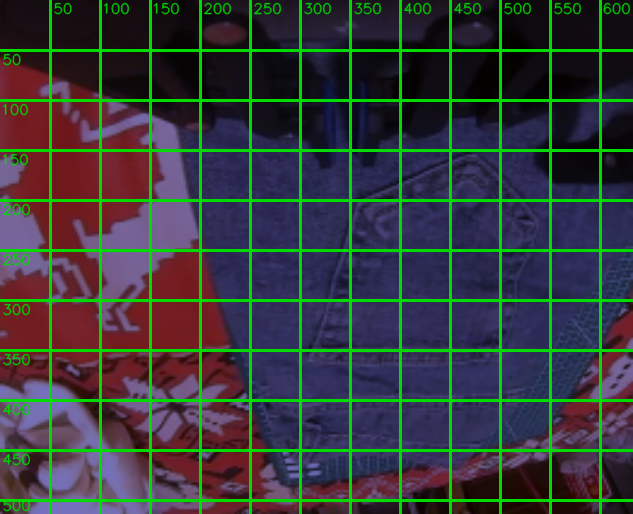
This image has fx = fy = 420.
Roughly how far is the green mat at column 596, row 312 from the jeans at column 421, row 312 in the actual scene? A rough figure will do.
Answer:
Approx. 17 centimetres
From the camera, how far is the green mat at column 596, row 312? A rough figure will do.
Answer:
Approx. 28 centimetres
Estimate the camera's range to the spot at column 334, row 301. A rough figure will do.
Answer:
Approx. 21 centimetres
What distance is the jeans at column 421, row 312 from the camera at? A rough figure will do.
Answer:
Approx. 22 centimetres
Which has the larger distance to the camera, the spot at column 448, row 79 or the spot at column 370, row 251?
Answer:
The spot at column 370, row 251
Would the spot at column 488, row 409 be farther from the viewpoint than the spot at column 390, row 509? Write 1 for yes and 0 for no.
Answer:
0
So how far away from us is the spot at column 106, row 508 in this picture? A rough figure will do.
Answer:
Approx. 25 centimetres
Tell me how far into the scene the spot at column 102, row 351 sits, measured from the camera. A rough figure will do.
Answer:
Approx. 25 centimetres
